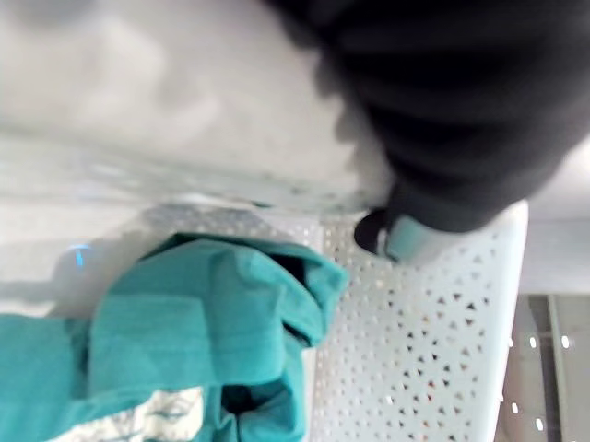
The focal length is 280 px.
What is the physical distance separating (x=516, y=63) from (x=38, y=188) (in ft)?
0.377

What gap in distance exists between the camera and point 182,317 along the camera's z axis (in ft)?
0.289

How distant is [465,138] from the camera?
0.053 m

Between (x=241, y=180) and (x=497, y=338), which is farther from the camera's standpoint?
(x=497, y=338)

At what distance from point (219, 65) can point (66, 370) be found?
89 mm

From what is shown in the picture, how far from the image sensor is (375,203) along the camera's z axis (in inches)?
3.54

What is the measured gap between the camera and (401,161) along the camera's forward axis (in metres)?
0.067

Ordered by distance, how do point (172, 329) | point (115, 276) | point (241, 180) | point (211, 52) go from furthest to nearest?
point (115, 276) > point (172, 329) > point (241, 180) > point (211, 52)

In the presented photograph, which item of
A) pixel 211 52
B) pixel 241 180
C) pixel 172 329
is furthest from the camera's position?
pixel 172 329

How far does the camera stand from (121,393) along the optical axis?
0.077m

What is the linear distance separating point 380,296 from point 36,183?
181mm

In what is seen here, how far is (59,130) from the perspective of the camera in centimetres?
4.3

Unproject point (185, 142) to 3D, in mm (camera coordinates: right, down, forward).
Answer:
(-22, -16, 51)

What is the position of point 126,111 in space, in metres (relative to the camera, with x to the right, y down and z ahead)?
(-0.028, -0.019, 0.045)

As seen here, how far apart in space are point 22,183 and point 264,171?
0.068 meters

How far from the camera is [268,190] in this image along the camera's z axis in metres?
0.073

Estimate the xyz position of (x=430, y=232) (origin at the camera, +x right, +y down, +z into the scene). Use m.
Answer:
(0.038, 0.001, 0.083)

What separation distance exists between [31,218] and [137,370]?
67 millimetres

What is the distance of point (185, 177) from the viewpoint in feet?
0.213

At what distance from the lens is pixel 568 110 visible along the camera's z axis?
0.144 feet

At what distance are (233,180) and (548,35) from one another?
5.9 cm

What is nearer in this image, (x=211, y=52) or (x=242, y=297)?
(x=211, y=52)

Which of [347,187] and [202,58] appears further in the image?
[347,187]
